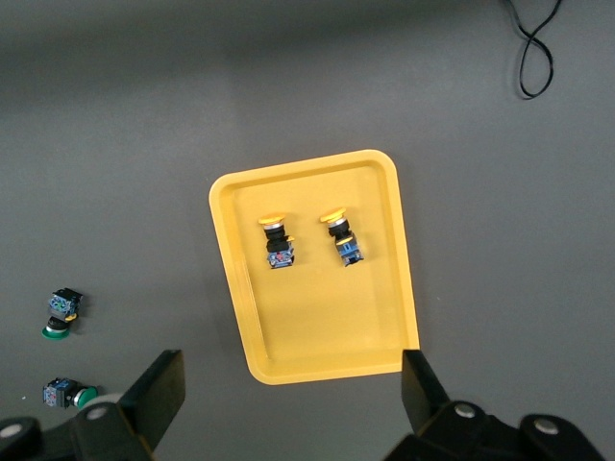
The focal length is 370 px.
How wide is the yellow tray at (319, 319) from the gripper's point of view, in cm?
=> 26.3
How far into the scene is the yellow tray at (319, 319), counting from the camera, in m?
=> 0.584
